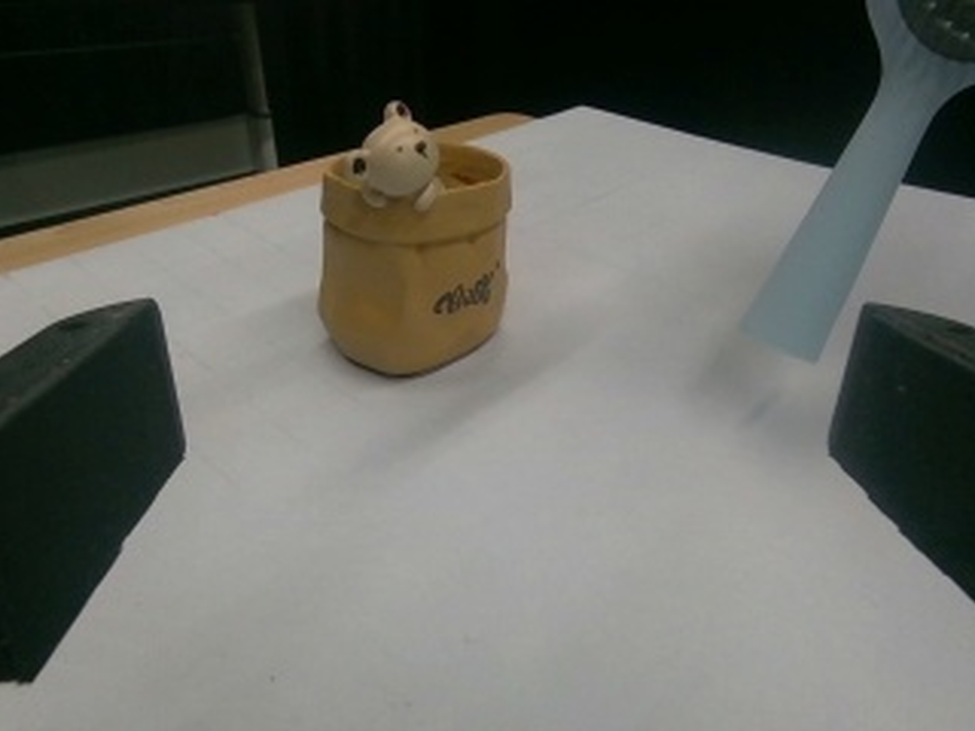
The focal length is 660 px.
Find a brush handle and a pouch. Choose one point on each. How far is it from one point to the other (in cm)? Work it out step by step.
Brush handle: at (842, 229), depth ~ 23.5 cm
Pouch: at (415, 266), depth ~ 25.2 cm
Difference across the image ~ 15.4 cm
Depth difference = 25.2 - 23.5 = 1.7 cm
Total distance = sqrt(difference across the image**2 + depth difference**2) = sqrt(15.4**2 + 1.7**2) = 15.5 cm
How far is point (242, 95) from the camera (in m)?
1.738
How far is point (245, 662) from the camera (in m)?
0.172
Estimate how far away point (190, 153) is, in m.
1.693
